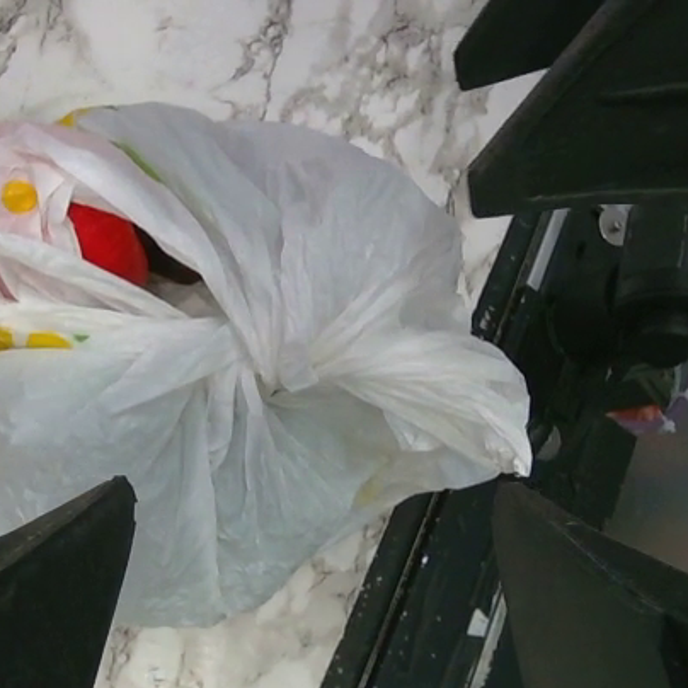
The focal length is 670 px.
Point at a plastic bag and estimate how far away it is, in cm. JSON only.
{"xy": [329, 392], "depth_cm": 26.2}
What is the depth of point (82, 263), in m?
0.23
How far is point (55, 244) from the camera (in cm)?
22.9
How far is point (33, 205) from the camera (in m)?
0.23
